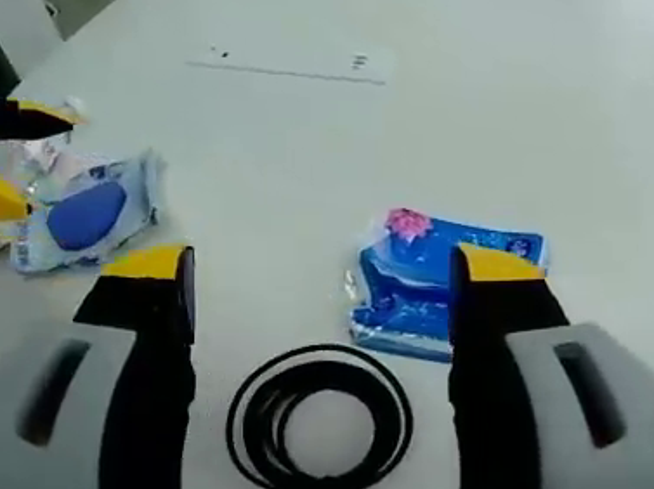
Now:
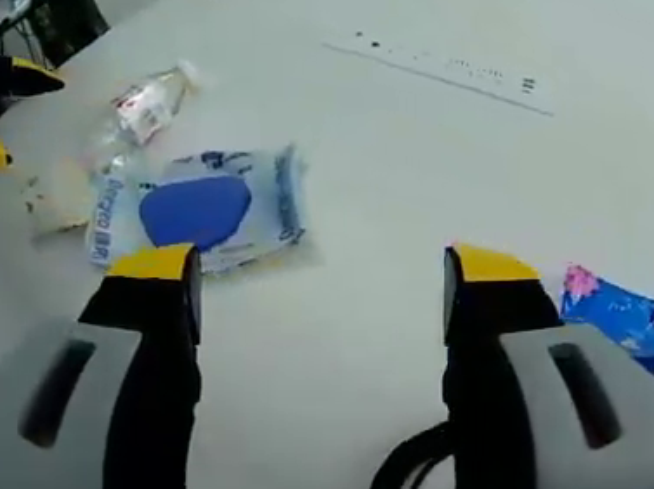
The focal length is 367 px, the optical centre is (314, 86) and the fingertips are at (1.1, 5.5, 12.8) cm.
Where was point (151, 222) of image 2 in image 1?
[57, 230]
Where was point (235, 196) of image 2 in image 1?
[112, 197]
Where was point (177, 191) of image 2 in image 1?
[73, 202]
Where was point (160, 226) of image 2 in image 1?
[64, 232]
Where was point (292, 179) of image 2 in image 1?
[150, 175]
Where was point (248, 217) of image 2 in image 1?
[124, 211]
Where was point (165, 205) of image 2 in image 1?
[65, 215]
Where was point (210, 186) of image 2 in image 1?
[95, 193]
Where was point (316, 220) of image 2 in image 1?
[176, 205]
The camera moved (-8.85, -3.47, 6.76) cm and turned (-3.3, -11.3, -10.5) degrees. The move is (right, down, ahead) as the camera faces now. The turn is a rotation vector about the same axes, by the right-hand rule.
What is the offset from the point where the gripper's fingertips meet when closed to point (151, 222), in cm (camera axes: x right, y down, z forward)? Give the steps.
Same point in image 1: (57, 230)
Lens distortion: too large to triangulate
Depth ≈ 29.3 cm
Right of the camera ≈ -14.8 cm
Down from the camera ≈ 12.4 cm
Offset = (right, down, depth) − fingertips = (-14.8, 12.4, 29.3) − (1.1, 5.5, 12.8) = (-15.9, 6.9, 16.5) cm
Between the fingers? no
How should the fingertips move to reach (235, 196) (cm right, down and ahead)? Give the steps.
Same point in image 1: (112, 197)
Lens distortion: too large to triangulate
Depth ≈ 30.5 cm
Right of the camera ≈ -6.9 cm
Down from the camera ≈ 9.7 cm
Offset = (right, down, depth) − fingertips = (-6.9, 9.7, 30.5) − (1.1, 5.5, 12.8) = (-8.0, 4.2, 17.7) cm
Between the fingers? no
